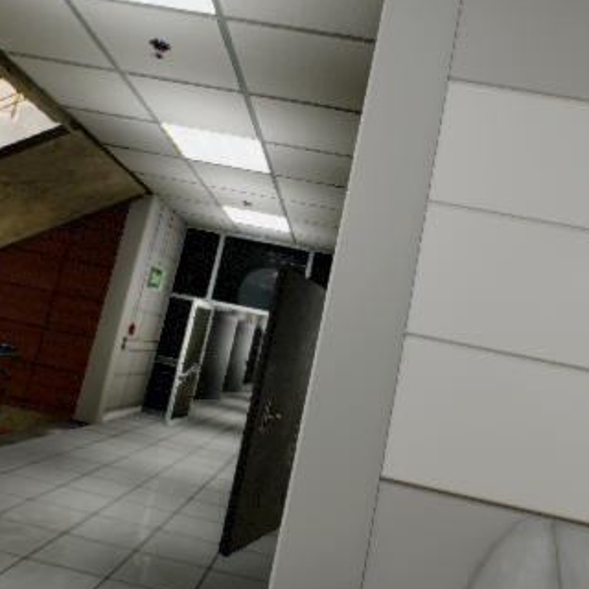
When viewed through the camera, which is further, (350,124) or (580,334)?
(350,124)

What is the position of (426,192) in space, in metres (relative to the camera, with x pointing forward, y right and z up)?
(2.14, 0.49, 0.38)

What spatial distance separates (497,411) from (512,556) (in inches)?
17.6

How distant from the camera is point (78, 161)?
6.70 meters

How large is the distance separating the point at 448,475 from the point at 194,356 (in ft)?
26.5

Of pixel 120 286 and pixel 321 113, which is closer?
pixel 321 113

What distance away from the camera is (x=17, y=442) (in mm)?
6293

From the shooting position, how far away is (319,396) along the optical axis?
2.09m

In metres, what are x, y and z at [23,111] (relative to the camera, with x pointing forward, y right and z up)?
(5.88, -2.75, 1.88)

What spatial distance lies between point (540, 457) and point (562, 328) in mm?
448

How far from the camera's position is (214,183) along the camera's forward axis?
723 centimetres

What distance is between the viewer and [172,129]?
18.3 ft

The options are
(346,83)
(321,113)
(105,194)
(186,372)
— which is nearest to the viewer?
(346,83)

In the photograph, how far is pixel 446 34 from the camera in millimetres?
2202

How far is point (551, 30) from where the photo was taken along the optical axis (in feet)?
7.24

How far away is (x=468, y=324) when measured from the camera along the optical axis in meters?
2.11

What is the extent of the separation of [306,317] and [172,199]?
4.51 m

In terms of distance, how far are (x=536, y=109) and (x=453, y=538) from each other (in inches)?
61.9

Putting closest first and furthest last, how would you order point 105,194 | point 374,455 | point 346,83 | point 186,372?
point 374,455, point 346,83, point 105,194, point 186,372

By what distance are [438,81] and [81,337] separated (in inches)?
285

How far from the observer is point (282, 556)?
204 centimetres

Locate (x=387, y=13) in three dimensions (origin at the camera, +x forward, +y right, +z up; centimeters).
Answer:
(223, 37, 111)

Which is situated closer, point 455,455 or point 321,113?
point 455,455
